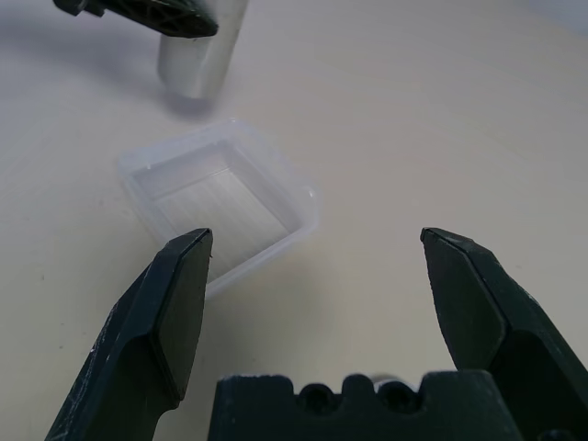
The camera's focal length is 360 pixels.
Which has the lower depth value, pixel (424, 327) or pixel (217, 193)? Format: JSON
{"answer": "pixel (424, 327)"}

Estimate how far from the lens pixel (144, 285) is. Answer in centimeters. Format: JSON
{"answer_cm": 8.8}

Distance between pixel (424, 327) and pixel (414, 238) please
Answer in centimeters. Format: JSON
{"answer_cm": 7.7}

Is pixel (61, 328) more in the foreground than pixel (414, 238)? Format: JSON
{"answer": true}

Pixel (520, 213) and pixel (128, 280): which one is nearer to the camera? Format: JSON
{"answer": "pixel (128, 280)"}

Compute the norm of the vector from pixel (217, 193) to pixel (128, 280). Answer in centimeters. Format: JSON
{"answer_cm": 9.4}

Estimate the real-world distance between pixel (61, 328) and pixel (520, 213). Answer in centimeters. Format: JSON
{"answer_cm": 37.5}

